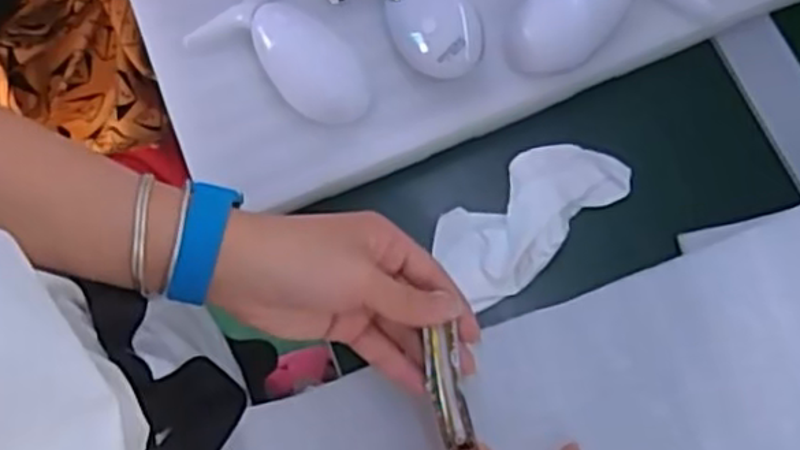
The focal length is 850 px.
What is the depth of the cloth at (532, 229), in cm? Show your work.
Endpoints: (453, 281), (612, 157)
Actual size ≈ 12.0 cm
Size in the image = sqrt((612 - 453)^2 + (281 - 157)^2) = 202 px
Distance from the camera = focal length * actual size / size in the image = 850 * 12.0 / 202 = 50.5 cm
